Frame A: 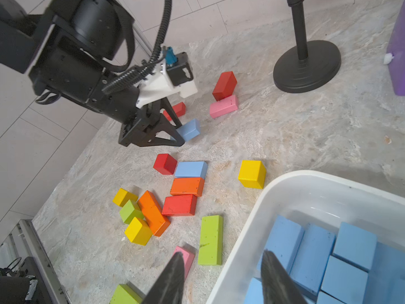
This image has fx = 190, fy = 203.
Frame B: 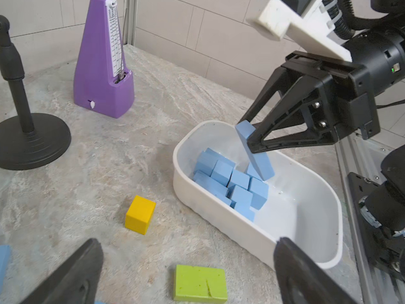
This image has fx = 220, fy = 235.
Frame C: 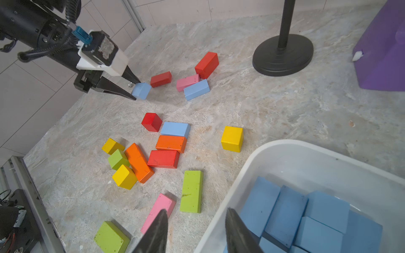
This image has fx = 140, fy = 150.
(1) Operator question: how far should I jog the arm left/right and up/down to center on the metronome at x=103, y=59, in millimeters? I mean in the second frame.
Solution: left 152; up 7
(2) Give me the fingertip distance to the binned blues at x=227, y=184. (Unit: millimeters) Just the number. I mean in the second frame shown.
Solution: 257
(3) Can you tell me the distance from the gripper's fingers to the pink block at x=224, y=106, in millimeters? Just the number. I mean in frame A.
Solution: 333
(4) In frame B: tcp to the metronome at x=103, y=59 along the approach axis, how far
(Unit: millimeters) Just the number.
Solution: 323
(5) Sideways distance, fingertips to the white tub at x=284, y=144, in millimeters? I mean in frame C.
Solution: right 105
